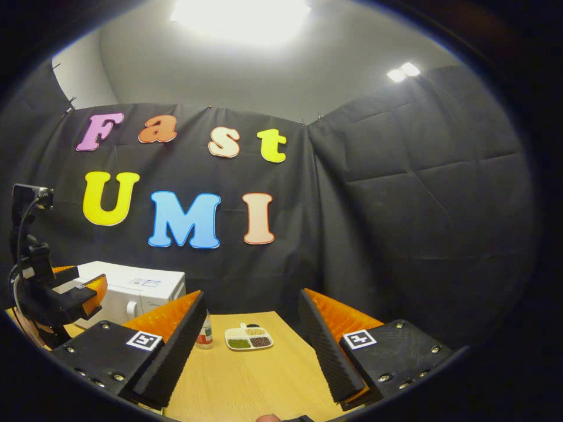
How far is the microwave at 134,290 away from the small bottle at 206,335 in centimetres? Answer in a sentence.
The distance is about 26.0 centimeters.
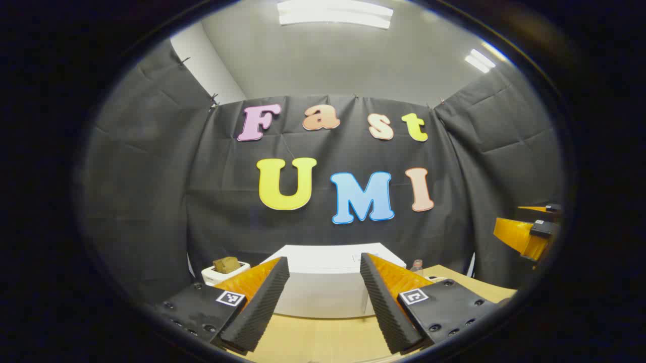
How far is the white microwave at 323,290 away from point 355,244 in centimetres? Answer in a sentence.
The distance is about 52.4 centimeters.
